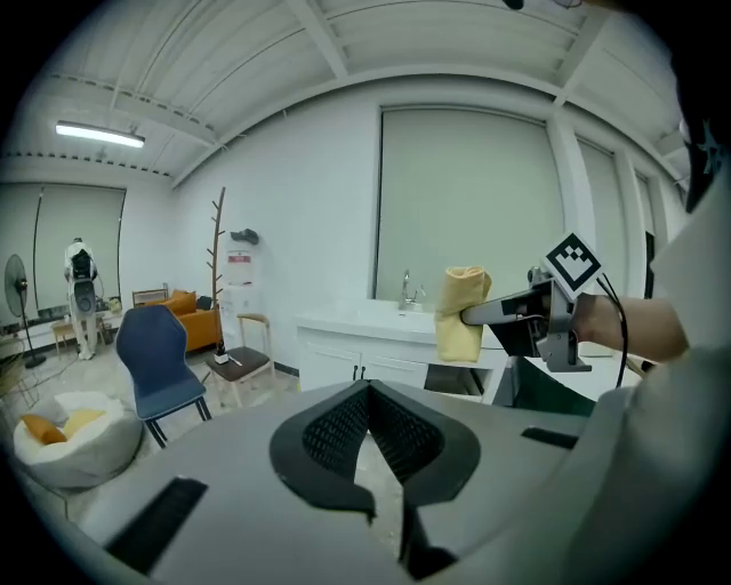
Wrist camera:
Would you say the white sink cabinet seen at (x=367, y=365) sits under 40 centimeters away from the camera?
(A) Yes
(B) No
B
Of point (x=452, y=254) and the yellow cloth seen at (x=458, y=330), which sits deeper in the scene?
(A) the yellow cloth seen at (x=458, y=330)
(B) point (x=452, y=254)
B
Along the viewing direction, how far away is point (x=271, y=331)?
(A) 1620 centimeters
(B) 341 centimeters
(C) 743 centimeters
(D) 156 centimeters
D
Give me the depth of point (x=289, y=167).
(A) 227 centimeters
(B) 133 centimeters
B
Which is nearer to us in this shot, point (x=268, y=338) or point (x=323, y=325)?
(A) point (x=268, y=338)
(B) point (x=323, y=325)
B
